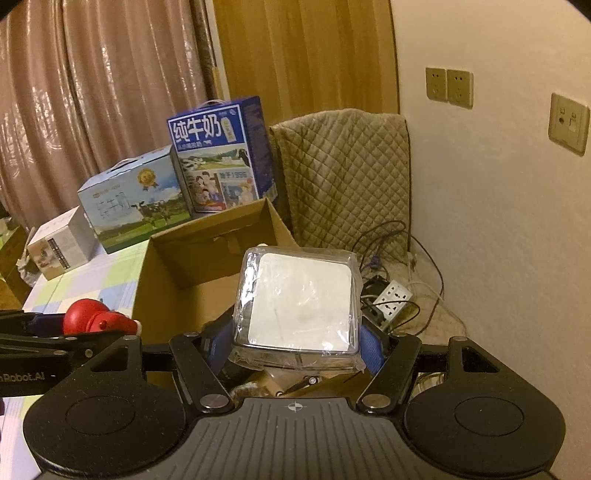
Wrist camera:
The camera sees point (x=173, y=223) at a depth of 67.3 centimetres.
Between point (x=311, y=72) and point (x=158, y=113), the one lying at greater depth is point (x=158, y=113).
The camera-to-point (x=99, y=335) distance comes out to 13.8 centimetres.
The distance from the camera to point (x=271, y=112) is 66.8 centimetres.
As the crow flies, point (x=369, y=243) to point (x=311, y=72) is 55.8 centimetres.
